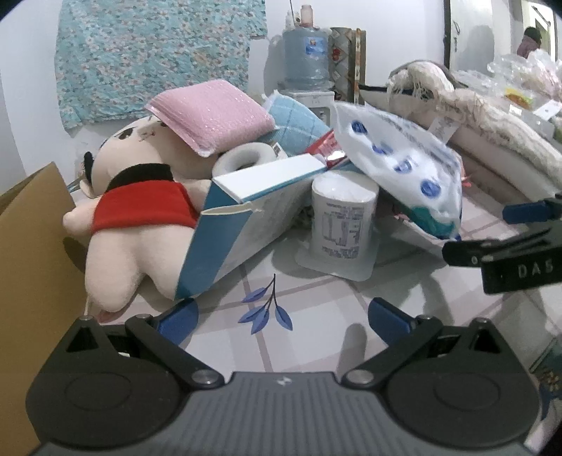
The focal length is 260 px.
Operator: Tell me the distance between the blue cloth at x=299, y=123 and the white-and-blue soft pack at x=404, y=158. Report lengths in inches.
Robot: About 5.1 inches
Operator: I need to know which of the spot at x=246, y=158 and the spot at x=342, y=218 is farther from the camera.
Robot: The spot at x=246, y=158
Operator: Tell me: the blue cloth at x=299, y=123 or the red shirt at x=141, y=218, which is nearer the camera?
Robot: The red shirt
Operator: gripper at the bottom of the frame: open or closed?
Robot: It's open, with a clear gap between the two blue-tipped fingers.
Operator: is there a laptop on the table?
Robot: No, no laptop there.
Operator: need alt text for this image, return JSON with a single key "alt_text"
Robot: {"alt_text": "A robot gripper in front of a pile of items on a white table, including a plush toy in a red top and a pink packet."}
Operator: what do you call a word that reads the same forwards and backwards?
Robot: It's called a palindrome, like "level".
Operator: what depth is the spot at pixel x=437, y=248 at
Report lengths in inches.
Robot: About 7.8 inches
